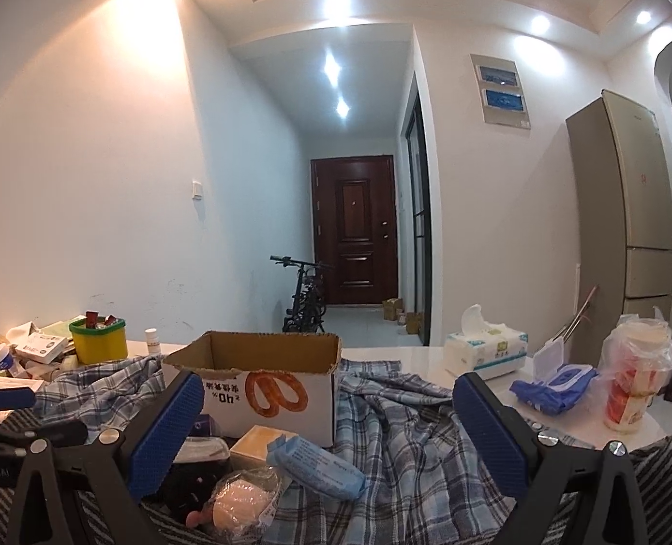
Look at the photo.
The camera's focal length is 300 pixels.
[request] For this image, determine the depth of the spot at <173, 237>.
A) 4.0 feet
B) 2.2 feet
C) 7.2 feet
D) 1.2 feet
[reply] A
[request] Checking: how far is the spot at <570, 367> from the spot at <500, 120>?
A) 3.3 feet
B) 5.2 feet
C) 8.0 feet
D) 12.4 feet
[reply] B
[request] Would you say the spot at <446, 126> is behind the spot at <570, 367>, depth-wise, from the camera's view?
A) Yes
B) No
[reply] A
[request] From where this photo was taken, how far away is the spot at <390, 104>?
A) 4.5 feet
B) 6.4 feet
C) 3.2 feet
D) 9.1 feet
[reply] D
